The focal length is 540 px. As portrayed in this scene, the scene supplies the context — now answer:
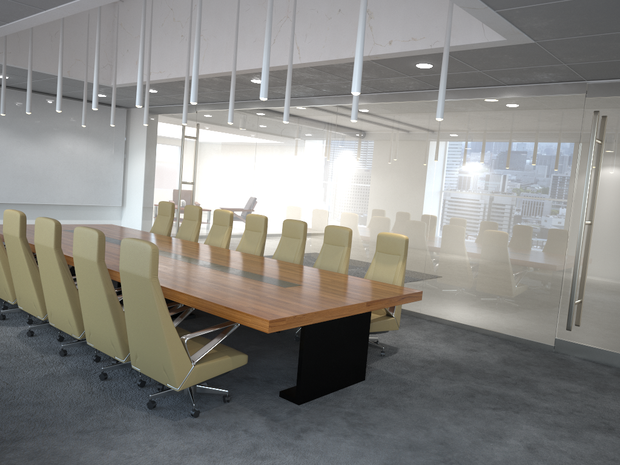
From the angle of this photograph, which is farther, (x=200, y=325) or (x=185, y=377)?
(x=200, y=325)

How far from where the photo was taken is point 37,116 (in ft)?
39.7

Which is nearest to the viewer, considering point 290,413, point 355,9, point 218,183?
point 290,413

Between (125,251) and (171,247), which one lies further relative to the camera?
(171,247)

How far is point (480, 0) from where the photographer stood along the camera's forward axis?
14.1 feet

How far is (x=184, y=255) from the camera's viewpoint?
6.88 meters

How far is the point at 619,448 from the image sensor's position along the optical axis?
4356 mm

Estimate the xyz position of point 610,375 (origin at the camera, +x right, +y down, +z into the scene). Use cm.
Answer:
(351, 167, 628)

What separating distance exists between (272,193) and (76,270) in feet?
19.6

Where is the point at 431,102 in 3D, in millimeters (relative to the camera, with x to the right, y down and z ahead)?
(1853, -1982, 8195)

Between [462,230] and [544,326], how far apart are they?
1721 millimetres

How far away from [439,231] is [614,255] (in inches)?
93.1

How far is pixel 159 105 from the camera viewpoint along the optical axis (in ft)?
42.0

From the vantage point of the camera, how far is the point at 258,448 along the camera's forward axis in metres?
3.87

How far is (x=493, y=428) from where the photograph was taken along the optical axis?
4.54m

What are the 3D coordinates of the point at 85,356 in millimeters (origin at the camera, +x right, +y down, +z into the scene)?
(-2277, 1263, 5449)

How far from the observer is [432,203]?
8.21m

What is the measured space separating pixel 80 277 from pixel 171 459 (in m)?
1.90

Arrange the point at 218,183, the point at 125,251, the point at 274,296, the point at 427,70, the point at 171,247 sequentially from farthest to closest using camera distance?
the point at 218,183
the point at 171,247
the point at 427,70
the point at 274,296
the point at 125,251

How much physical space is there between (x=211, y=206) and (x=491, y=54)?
725 cm

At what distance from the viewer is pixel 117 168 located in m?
13.7

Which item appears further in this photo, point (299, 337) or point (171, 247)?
point (171, 247)

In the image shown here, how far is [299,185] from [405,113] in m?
2.48
